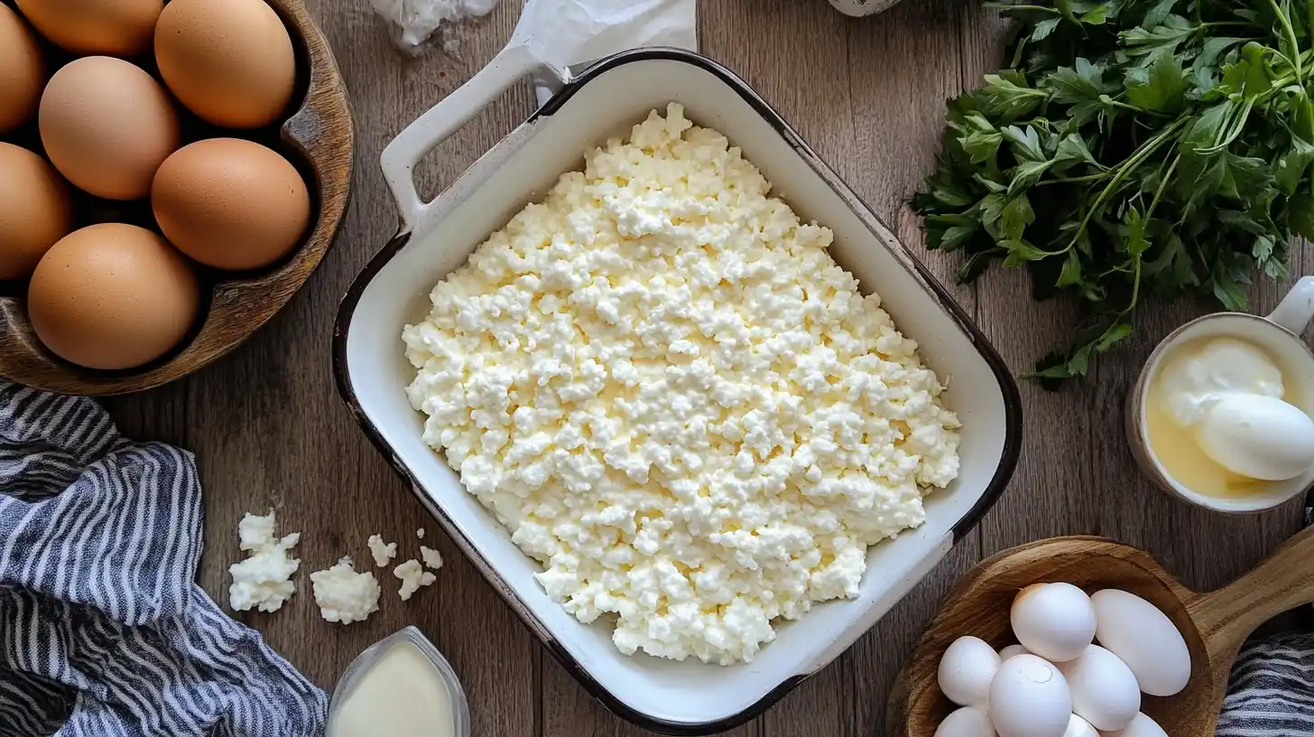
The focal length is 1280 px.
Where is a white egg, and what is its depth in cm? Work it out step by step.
Location: (1142, 641)
Endpoints: (1098, 591), (1184, 687)
Size in pixels = sqrt((1184 - 1098)^2 + (687 - 591)^2) = 129 px
True size: about 4.6 cm
Depth = focal length * true size / size in pixels = 1280 * 4.6 / 129 = 45.6 cm
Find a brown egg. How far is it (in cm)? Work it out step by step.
Location: (112, 296)
Endpoints: (28, 302), (198, 293)
Size in pixels = sqrt((198 - 28)^2 + (302 - 293)^2) = 170 px
True size: about 5.7 cm
Depth = focal length * true size / size in pixels = 1280 * 5.7 / 170 = 42.9 cm
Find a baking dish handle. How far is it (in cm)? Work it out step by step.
Location: (452, 121)
Endpoints: (389, 187), (529, 46)
Size in pixels = sqrt((529 - 389)^2 + (187 - 46)^2) = 199 px
True size: about 6.7 cm
Depth = focal length * true size / size in pixels = 1280 * 6.7 / 199 = 43.1 cm
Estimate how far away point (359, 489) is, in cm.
49.8
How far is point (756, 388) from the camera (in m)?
0.450
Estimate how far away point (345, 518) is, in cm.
49.7
